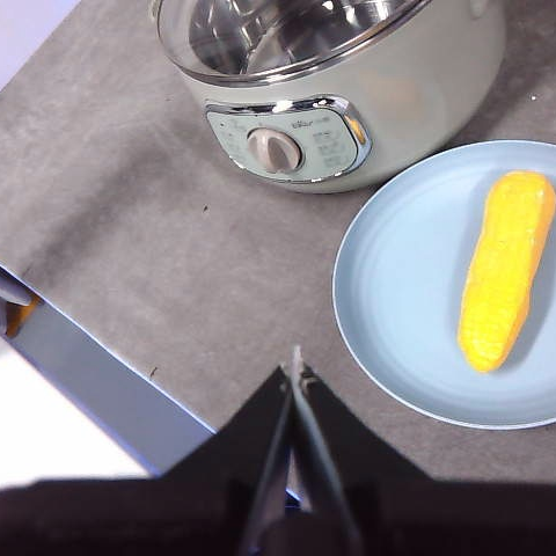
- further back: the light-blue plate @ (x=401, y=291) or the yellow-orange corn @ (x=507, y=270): the light-blue plate
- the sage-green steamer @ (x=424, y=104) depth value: 34.9 cm
